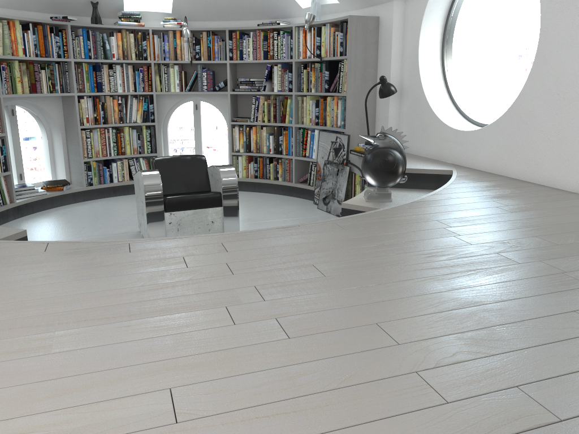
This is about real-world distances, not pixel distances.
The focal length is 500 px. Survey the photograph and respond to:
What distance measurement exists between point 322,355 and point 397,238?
1098mm

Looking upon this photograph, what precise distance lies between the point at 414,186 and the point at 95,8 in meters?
4.22

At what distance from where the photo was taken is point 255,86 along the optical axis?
6.25 metres

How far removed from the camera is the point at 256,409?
1103mm

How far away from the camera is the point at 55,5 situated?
567 cm

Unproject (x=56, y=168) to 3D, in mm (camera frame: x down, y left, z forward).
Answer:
(-413, 2895, 6222)

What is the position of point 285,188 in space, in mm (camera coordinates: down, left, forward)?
(-170, 53, 6321)

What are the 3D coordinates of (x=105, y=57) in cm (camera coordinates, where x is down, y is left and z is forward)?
(-176, 225, 612)

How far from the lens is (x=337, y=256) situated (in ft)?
6.79

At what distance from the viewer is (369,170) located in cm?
367

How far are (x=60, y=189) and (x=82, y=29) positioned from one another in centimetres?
186

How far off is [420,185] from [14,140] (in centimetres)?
800

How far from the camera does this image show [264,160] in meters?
6.44

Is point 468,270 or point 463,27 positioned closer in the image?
point 468,270

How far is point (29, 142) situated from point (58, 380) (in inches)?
1013

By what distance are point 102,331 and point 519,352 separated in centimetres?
116

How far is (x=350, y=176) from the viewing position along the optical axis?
17.7 ft

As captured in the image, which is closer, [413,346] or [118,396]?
[118,396]

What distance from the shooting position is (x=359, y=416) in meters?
1.08

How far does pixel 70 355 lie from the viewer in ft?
4.34

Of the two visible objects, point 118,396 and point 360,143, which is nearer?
point 118,396

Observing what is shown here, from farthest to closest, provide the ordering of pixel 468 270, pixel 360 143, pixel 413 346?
pixel 360 143 → pixel 468 270 → pixel 413 346

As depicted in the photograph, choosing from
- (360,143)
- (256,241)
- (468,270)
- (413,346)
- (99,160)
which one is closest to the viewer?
(413,346)
